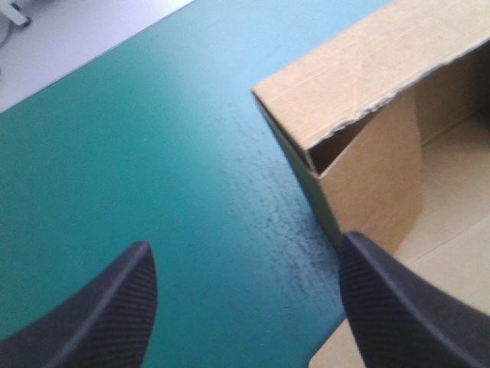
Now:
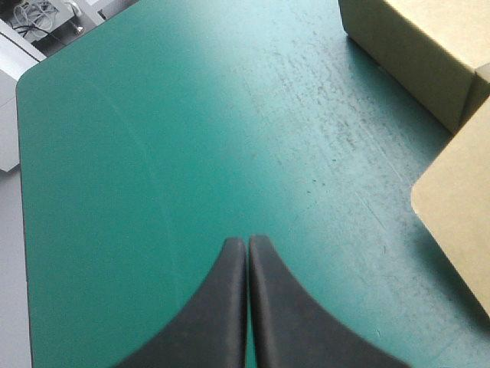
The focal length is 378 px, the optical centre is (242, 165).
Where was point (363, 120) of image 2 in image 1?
[312, 264]
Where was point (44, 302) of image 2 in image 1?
out of view
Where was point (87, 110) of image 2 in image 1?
[16, 221]
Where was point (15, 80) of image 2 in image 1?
out of view
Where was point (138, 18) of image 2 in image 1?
[69, 106]
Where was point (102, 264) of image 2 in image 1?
out of view
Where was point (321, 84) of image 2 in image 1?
[270, 216]
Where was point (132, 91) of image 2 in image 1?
[68, 201]
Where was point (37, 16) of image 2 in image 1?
out of view
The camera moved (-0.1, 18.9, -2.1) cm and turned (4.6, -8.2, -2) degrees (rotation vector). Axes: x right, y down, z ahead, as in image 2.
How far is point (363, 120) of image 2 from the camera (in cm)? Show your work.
In image 1: (312, 264)
Lens distortion: small
With the camera's turn undone = (312, 264) rotated by (-4.6, 8.2, 2) degrees = (368, 305)
Shift in y = 305 - 120 = 185 px
Pixels from centre = 305 - 165 = 140 px
Depth = (focal length × move down - pixels from centre × move ahead) / shift = (378 × 18.9 - 140 × (-2.1)) / 185 = (7144.2 - (-294)) / 185 = 7438.2 / 185 = 40.2 cm
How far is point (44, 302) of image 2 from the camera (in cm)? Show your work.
In image 1: out of view, so can't triangulate
Depth by eye ≈ 44.8 cm
